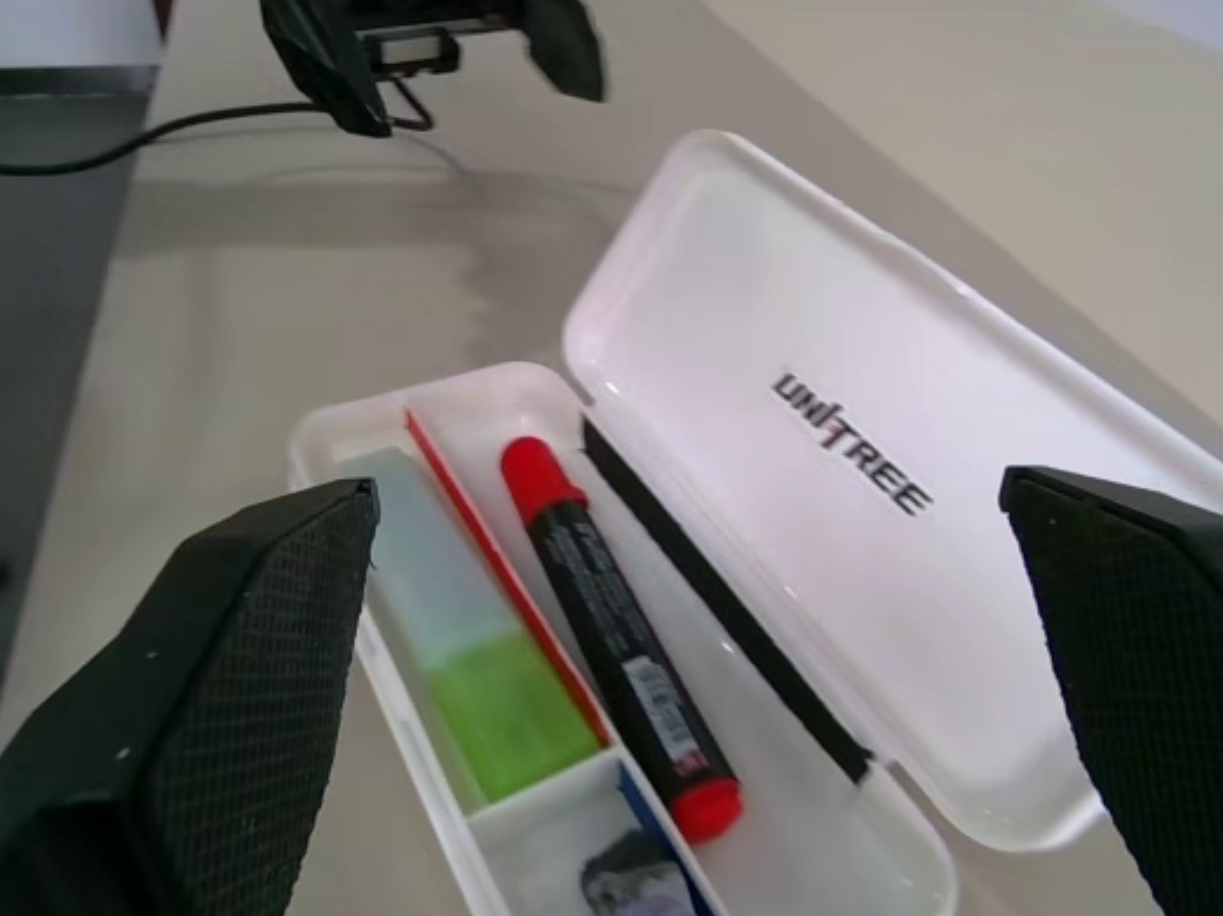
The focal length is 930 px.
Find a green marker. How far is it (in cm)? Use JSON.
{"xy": [505, 708], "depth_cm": 21.1}
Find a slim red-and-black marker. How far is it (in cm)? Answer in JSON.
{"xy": [658, 719], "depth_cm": 21.1}
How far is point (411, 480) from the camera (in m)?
0.268
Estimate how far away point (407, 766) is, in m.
0.209
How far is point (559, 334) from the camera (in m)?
0.351
